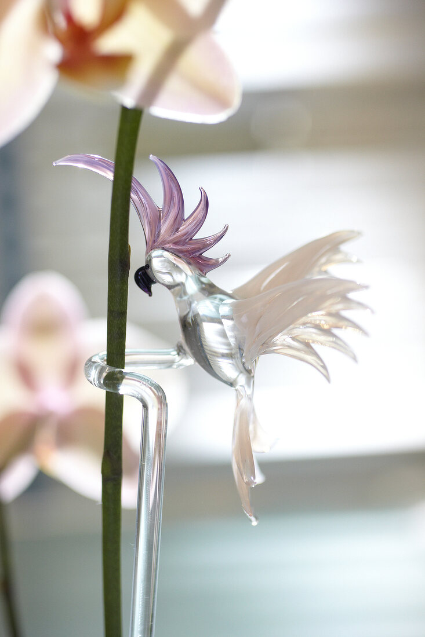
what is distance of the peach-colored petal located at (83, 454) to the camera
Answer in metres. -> About 0.321 metres.
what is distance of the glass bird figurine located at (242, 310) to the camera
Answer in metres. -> About 0.221 metres.
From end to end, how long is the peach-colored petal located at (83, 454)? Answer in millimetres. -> Roughly 40 millimetres.
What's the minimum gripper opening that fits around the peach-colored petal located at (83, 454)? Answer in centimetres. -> About 2.7 centimetres across.
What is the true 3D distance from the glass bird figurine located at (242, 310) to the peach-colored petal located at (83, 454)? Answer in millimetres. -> I get 123 millimetres.
